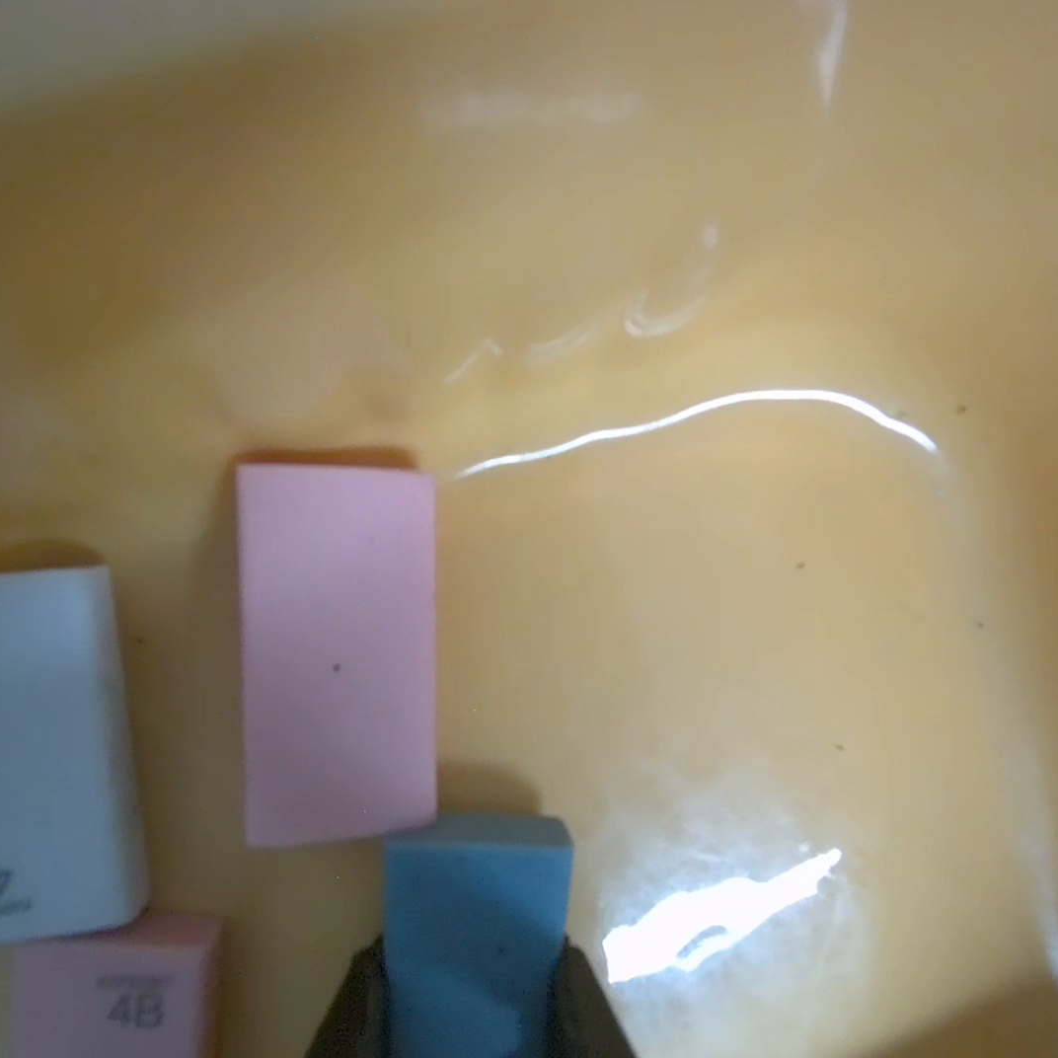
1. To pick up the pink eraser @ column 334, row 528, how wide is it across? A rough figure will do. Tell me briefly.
That'd be about 1in.
